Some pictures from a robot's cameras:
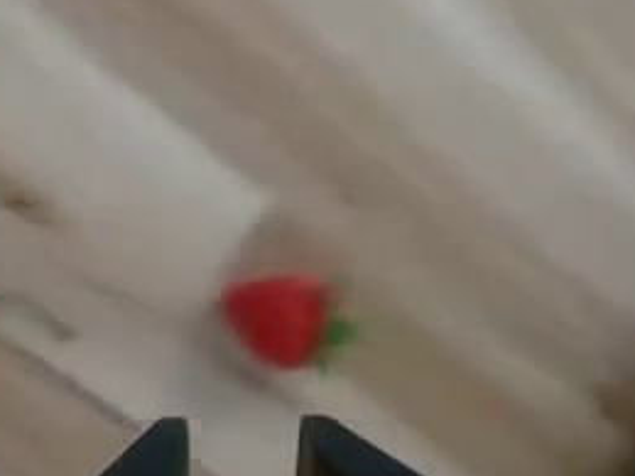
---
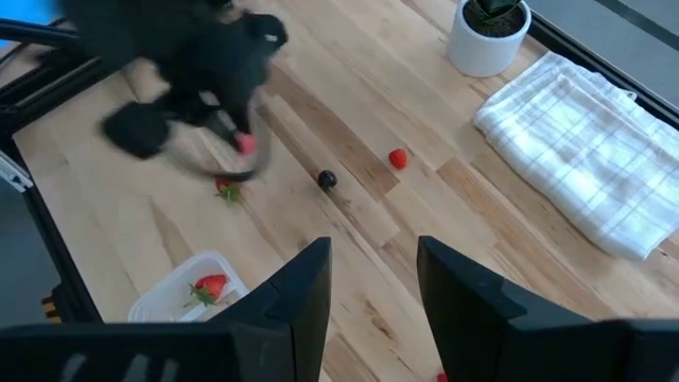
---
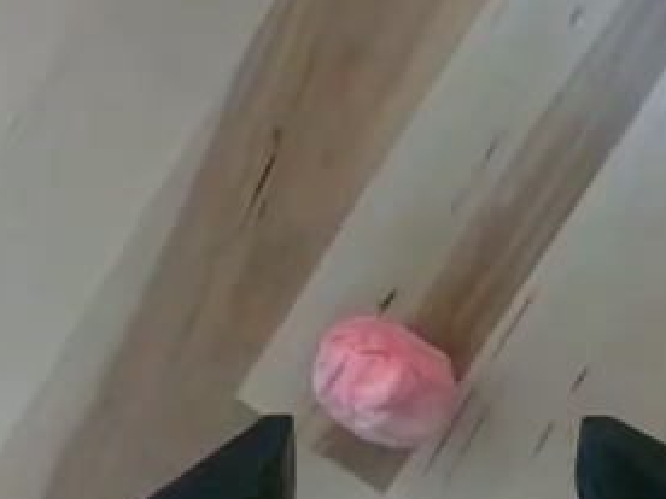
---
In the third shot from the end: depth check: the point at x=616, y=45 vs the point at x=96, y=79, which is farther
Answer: point at x=616, y=45
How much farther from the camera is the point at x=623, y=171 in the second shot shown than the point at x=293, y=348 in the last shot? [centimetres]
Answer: 22.9
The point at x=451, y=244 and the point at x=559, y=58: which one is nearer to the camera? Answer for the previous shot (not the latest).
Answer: point at x=451, y=244
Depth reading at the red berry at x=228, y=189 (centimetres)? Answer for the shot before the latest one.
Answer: 46.6
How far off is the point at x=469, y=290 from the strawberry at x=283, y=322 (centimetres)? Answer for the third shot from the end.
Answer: 8.6
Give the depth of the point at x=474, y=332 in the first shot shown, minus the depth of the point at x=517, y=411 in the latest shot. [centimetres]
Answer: 13.0
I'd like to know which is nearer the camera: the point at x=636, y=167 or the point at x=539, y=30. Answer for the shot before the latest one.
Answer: point at x=636, y=167
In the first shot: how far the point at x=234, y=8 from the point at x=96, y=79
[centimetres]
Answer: 5.3
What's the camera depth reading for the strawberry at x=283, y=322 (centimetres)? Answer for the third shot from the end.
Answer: 25.9
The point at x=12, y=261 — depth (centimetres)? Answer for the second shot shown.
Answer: 46.5
